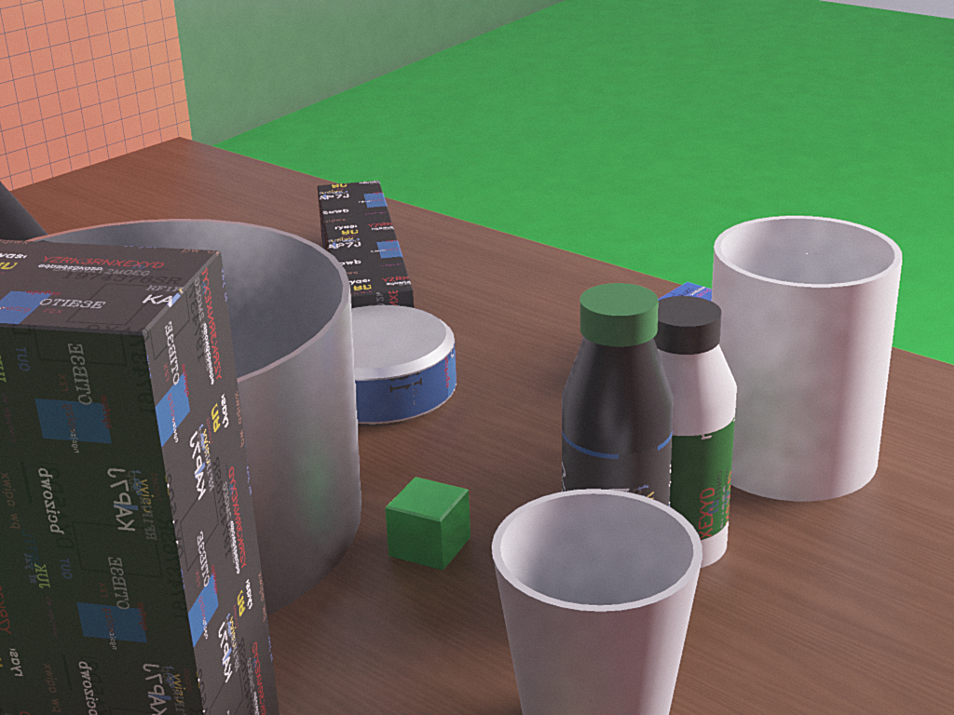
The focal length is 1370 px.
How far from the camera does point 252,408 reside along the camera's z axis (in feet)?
1.765

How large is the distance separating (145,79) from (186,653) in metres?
0.813

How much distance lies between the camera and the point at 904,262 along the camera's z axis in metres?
3.051

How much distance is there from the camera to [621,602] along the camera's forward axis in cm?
51.7

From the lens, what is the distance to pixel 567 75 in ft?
14.671

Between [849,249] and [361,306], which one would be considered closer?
[849,249]

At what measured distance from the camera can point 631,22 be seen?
5.079 m

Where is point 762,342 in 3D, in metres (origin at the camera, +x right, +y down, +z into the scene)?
(0.129, -0.007, 0.620)

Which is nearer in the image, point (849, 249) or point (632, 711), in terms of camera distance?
point (632, 711)

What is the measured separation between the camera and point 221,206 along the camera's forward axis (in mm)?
1026

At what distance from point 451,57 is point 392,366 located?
4.147m

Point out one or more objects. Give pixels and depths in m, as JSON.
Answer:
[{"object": "mug", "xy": [806, 351], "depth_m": 0.613}, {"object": "block", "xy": [428, 522], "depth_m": 0.599}]

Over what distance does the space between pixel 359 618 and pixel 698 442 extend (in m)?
0.161

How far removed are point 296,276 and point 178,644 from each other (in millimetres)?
284

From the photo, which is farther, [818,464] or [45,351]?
[818,464]

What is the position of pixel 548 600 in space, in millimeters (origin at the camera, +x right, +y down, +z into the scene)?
(23, 80, 449)

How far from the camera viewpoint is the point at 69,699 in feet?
1.422

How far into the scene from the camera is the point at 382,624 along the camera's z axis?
0.577 meters
